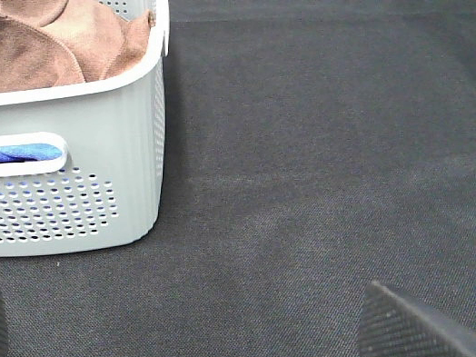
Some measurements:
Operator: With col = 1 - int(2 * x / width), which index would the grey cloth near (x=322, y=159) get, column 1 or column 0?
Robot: Column 0
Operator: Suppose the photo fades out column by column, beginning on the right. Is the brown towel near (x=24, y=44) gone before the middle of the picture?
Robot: No
